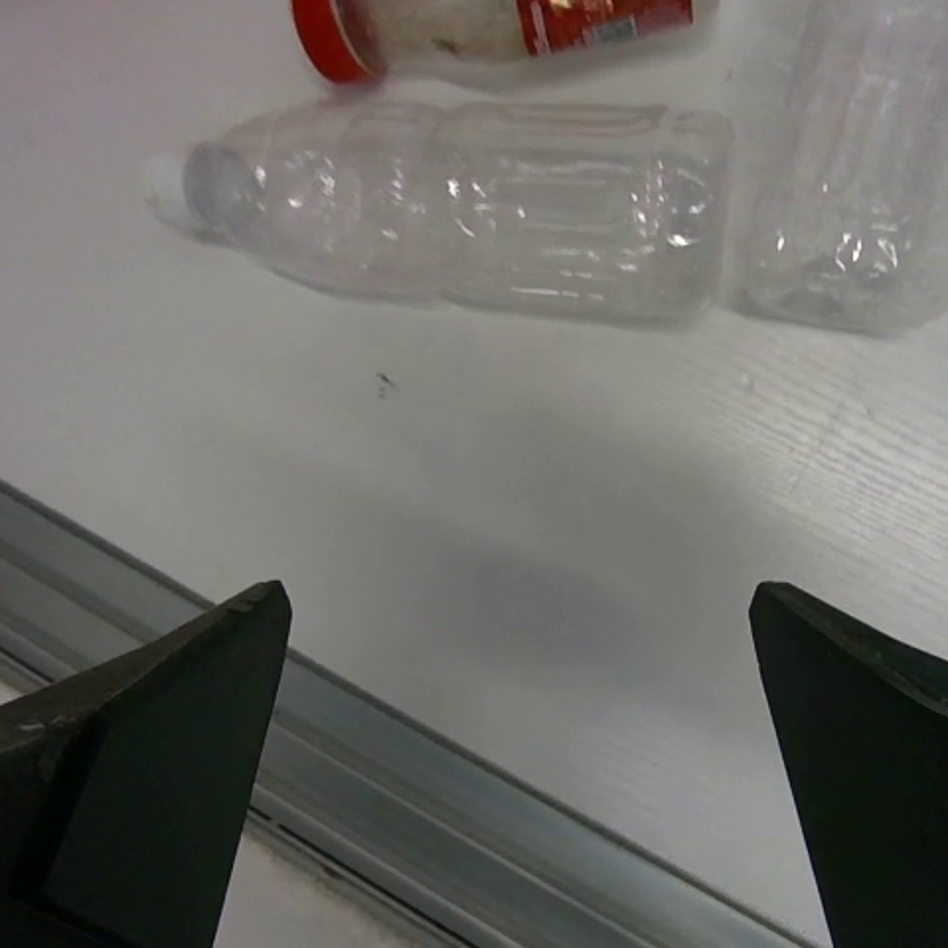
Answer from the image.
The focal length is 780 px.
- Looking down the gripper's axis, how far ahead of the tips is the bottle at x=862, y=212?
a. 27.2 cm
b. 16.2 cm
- b
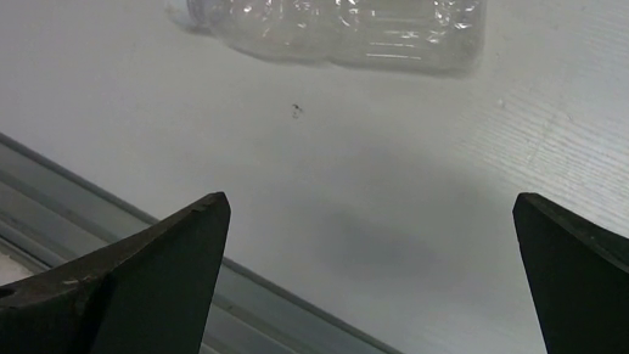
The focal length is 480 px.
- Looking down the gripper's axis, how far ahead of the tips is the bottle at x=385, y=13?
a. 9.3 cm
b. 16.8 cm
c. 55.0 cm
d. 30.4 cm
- b
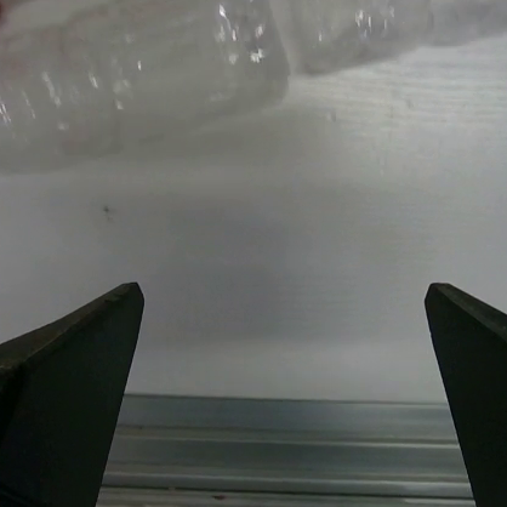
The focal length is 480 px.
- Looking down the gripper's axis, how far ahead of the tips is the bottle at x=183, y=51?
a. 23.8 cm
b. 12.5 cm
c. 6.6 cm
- b
